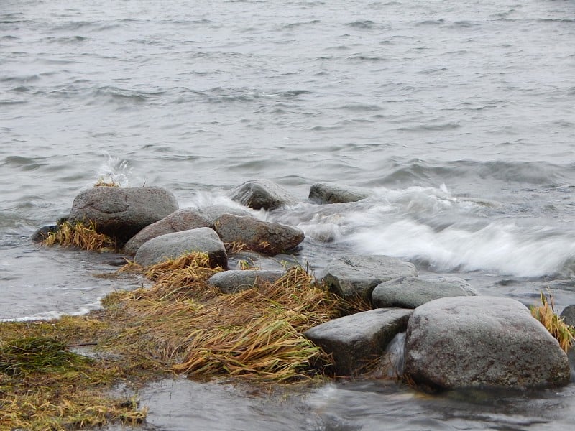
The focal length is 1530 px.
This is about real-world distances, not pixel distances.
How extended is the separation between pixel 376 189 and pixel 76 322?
12.3 m

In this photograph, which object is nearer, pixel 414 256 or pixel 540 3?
pixel 414 256

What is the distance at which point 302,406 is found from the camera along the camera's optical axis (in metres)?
9.20

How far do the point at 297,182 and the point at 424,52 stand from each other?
74.0ft

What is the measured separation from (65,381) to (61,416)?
1.18 meters

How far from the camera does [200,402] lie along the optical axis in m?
9.15

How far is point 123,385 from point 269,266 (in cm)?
671

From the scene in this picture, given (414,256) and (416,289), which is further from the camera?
(414,256)

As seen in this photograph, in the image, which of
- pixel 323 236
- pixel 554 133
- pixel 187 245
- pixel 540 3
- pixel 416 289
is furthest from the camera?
pixel 540 3

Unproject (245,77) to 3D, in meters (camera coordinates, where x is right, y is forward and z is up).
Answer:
(-1.17, 42.44, 3.85)

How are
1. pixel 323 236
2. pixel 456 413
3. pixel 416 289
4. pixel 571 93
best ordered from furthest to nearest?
pixel 571 93
pixel 323 236
pixel 416 289
pixel 456 413

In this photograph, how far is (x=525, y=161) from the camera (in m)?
25.6

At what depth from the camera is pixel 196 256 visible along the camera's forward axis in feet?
48.0

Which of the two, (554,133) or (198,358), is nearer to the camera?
(198,358)

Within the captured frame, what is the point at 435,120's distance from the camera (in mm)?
32469

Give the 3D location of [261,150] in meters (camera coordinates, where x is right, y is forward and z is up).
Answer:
(-0.49, 29.11, 1.24)

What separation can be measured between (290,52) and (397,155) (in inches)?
863

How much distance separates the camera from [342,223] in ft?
64.7

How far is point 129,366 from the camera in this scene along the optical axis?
33.1ft

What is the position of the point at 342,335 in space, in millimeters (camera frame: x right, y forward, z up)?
(376, 10437, -823)

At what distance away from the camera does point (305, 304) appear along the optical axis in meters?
12.0

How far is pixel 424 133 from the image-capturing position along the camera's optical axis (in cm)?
3102

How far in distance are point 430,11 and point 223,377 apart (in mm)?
52804
